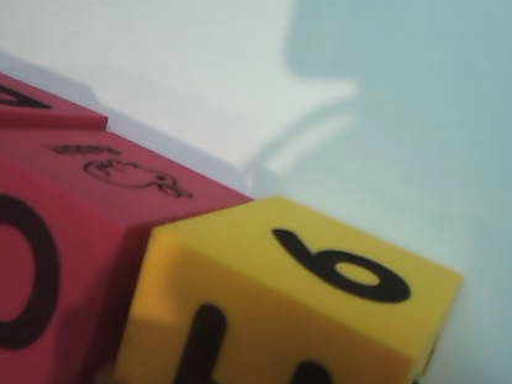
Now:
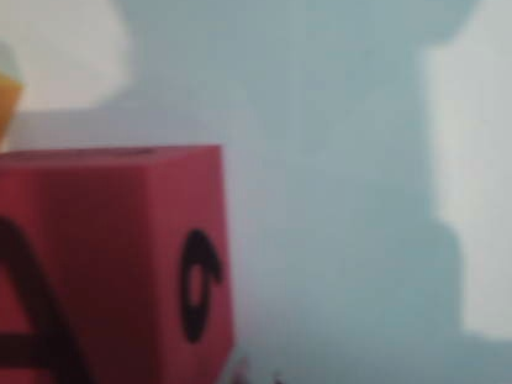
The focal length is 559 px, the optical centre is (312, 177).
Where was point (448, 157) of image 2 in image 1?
out of view
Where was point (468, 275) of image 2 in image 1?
out of view
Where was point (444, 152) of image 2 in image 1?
out of view
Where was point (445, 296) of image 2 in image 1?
out of view
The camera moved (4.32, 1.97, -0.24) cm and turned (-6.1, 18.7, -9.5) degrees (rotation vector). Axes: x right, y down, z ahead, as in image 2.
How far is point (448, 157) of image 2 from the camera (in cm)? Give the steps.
Match in image 1: out of view, so can't triangulate
Estimated depth ~ 13.1 cm
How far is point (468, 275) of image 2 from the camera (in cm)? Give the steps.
Match in image 1: out of view, so can't triangulate
Estimated depth ~ 13.5 cm
